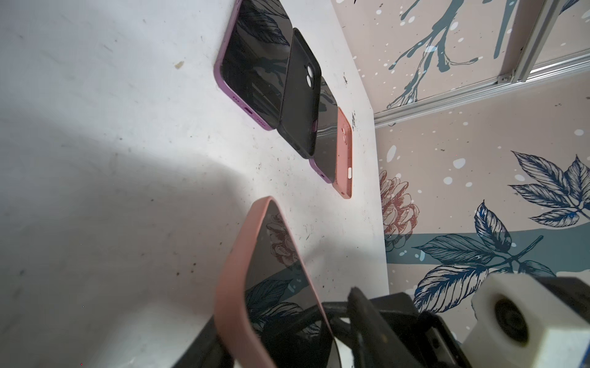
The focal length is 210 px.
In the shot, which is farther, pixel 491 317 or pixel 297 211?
pixel 297 211

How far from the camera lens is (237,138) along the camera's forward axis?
0.532 feet

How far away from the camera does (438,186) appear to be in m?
0.662

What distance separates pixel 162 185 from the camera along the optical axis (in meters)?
0.110

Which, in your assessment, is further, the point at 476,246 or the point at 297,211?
the point at 476,246

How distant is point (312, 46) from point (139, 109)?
0.301 metres

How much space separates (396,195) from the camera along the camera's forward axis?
0.725 metres

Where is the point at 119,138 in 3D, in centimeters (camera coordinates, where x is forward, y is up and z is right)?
(9.7, 1.8, -8.2)

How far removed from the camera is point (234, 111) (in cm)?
16.4

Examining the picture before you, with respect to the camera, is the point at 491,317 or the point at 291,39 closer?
the point at 491,317

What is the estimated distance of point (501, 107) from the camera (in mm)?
635

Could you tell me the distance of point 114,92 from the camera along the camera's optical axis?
9.8 cm

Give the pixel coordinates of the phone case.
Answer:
(231, 287)

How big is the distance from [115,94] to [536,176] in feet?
2.781

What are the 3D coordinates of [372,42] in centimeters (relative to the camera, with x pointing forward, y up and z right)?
(57.8, 35.8, 21.8)

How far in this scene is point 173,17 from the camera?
0.129 m

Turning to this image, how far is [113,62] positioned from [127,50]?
0.035ft

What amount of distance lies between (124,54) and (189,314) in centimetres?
13.0
